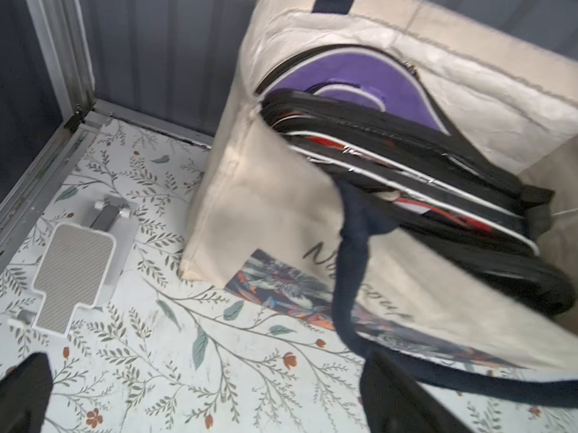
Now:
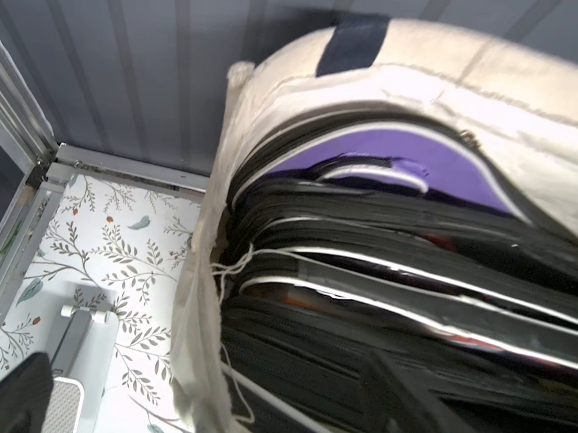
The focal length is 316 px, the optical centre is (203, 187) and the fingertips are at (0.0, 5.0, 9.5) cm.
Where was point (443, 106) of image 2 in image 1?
[395, 49]
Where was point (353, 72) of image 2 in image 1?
[337, 16]
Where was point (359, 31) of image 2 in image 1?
out of view
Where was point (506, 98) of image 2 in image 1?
[434, 42]
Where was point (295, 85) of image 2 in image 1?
[298, 17]
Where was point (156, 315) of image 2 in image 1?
[169, 224]
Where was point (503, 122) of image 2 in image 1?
[433, 60]
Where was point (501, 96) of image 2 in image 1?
[430, 41]
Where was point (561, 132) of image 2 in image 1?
[468, 66]
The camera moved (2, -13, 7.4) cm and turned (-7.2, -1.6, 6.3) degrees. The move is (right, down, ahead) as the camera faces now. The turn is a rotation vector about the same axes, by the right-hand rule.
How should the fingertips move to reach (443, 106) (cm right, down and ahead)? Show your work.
Match in image 1: (395, 49)
Lens distortion: small
Corrected for the turn = (395, 49) rotated by (7.2, 1.6, -6.3) degrees = (402, -28)
Shift in y = -28 - 106 = -134 px
Pixels from centre = -28 - 187 = -215 px
Depth = (focal length * move down - pixels from centre * move ahead) / shift = (316 * (-13) - (-215) * 7.4) / (-134) = (-4108 - (-1591)) / (-134) = -2517 / (-134) = 18.8 cm
Right of the camera ~ 14.3 cm
Down from the camera ~ -4.5 cm
From the fingertips = (right, down, depth) - fingertips = (14.3, -4.5, 18.8) - (0.0, 5.0, 9.5) = (14.3, -9.5, 9.3) cm
Would closing now pinch that exact spot? no
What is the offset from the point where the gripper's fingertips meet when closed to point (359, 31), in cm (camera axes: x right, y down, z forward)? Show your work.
Match in image 1: out of view, so can't triangulate
Estimated depth ~ 17.2 cm
Right of the camera ~ 8.5 cm
Down from the camera ~ -8.0 cm
From the fingertips = (right, down, depth) - fingertips = (8.5, -8.0, 17.2) - (0.0, 5.0, 9.5) = (8.5, -13.0, 7.7) cm
Would closing now pinch that exact spot? no
